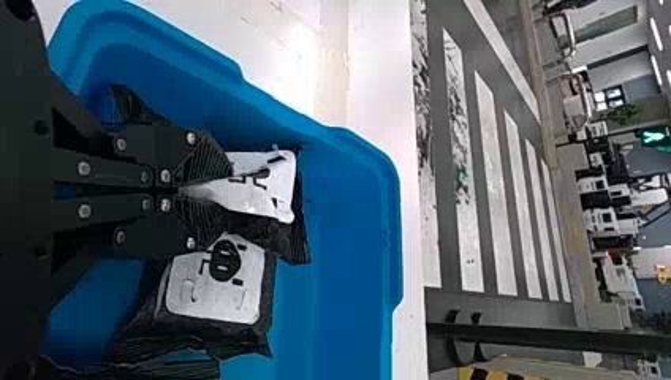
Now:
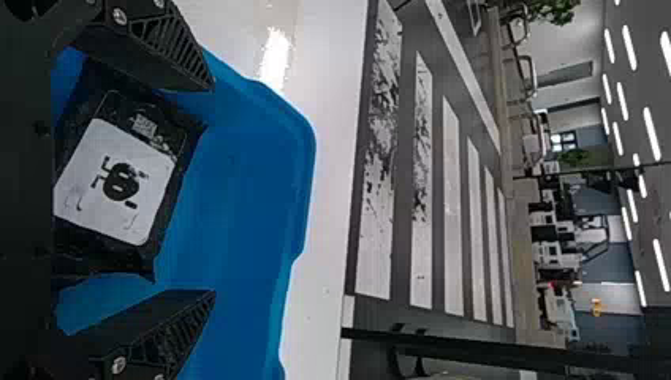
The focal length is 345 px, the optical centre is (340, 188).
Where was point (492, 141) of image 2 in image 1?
[531, 110]
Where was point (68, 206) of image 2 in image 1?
[184, 300]
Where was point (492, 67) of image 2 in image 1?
[523, 30]
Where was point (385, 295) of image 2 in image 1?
[436, 283]
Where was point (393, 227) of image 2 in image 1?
[437, 213]
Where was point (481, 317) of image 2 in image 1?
[536, 295]
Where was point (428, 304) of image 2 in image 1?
[480, 288]
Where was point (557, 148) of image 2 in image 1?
[602, 106]
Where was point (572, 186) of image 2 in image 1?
[623, 146]
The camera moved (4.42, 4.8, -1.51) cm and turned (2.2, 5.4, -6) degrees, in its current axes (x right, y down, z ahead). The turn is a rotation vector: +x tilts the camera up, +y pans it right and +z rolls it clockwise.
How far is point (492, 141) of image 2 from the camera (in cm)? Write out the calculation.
Match in image 1: (531, 110)
Lens distortion: small
Corrected for the turn = (531, 110) rotated by (-2.2, -5.4, 6) degrees = (495, 145)
Shift in y = 145 - 141 = 4 px, too small to triangulate
Depth ≈ 568.1 cm
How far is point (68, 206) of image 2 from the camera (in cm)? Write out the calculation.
Match in image 1: (184, 300)
Lens distortion: small
Corrected for the turn = (184, 300) rotated by (-2.2, -5.4, 6) degrees = (128, 301)
Shift in y = 301 - 206 = 95 px
Pixels from centre = 301 - 188 = 113 px
Depth = (focal length × move down - pixels from centre × move ahead) / shift = (345 × 4.8 - 113 × (-1.51)) / 95 = (1656 - (-170.63)) / 95 = 1826.63 / 95 = 19.2 cm
